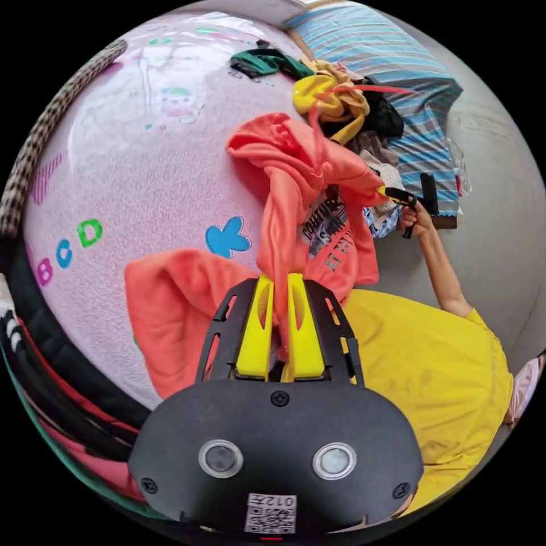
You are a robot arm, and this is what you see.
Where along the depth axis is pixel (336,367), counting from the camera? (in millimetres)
Approx. 64 mm.
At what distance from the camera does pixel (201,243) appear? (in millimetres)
Approx. 346 mm.
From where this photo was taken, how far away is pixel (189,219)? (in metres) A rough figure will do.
Approx. 0.32 m.
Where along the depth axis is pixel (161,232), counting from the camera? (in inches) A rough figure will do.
Approx. 11 in.
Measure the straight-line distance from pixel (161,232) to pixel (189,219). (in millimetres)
Approx. 70 mm.
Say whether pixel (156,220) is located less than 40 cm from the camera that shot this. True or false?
True.
